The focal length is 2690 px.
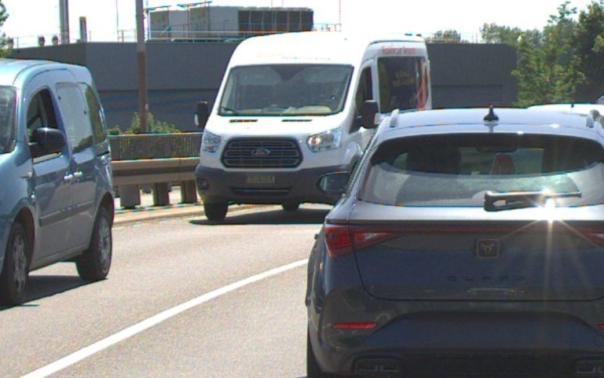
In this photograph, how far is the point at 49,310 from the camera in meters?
19.3

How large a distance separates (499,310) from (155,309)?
798 cm

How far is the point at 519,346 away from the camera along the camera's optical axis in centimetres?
1151

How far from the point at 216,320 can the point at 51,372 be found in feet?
10.8

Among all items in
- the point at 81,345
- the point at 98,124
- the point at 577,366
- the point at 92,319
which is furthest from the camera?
the point at 98,124

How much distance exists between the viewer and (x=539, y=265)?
11.4 meters

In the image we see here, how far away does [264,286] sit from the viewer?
844 inches

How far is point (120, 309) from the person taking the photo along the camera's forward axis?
1924 centimetres

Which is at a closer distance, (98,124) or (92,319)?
(92,319)

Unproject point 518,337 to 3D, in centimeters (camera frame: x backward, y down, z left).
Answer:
(-1152, 63, -93)

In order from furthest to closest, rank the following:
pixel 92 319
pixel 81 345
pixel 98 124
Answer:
pixel 98 124, pixel 92 319, pixel 81 345

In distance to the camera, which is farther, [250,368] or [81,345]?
[81,345]

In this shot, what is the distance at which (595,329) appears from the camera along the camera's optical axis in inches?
449

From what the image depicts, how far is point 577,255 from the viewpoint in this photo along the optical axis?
1152 cm

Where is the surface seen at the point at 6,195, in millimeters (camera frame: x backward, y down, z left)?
(-19441, 43, 2130)

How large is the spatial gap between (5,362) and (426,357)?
4648 millimetres

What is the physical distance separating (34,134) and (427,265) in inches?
390

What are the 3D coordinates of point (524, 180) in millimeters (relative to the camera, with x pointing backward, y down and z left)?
(-11679, -36, -965)

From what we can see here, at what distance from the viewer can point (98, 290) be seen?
20991 millimetres

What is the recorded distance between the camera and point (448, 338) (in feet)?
36.5

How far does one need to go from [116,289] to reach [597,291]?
9822 mm

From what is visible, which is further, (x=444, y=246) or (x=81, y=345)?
(x=81, y=345)

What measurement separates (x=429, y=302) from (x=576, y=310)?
626mm
